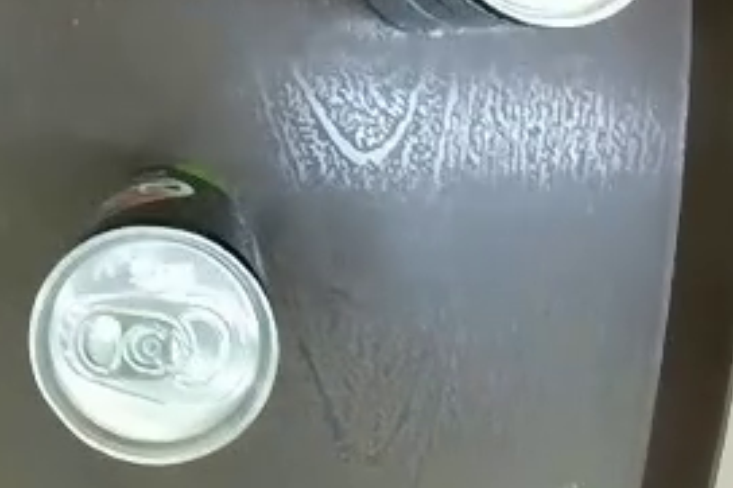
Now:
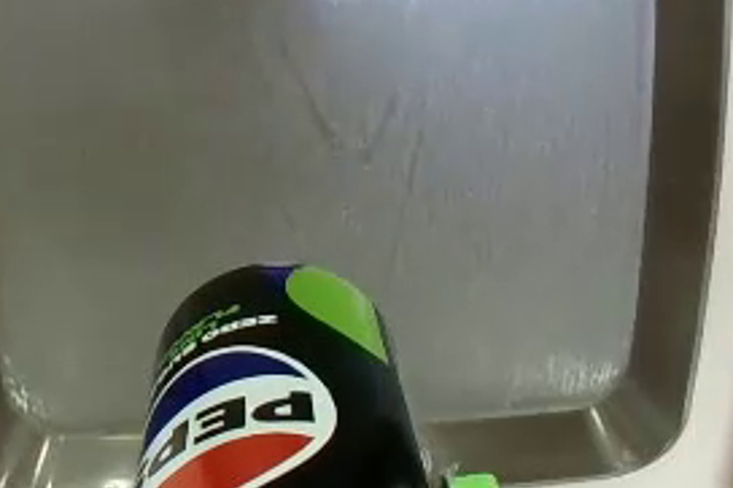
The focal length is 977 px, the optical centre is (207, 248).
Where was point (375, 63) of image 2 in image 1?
[392, 367]
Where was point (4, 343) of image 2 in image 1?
out of view
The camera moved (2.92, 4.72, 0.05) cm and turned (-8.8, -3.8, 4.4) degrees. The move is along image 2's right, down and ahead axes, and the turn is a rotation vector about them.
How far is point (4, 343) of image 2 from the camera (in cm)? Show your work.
Match in image 1: out of view, so can't triangulate
Depth: about 37.4 cm
